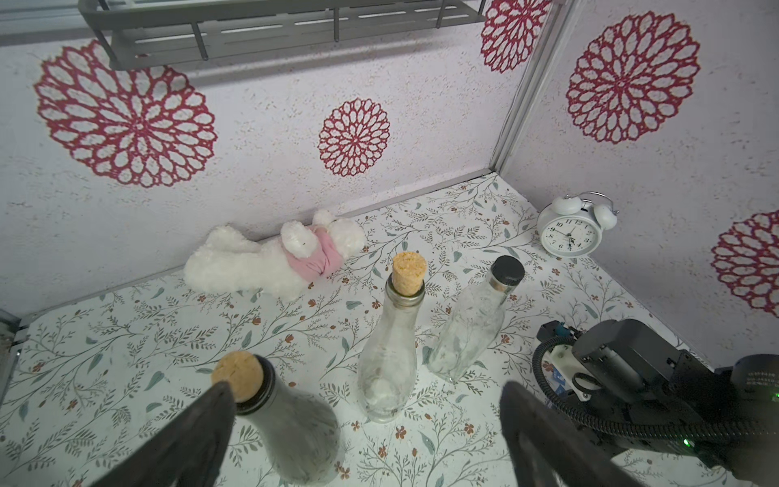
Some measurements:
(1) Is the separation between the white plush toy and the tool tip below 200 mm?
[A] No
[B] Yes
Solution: A
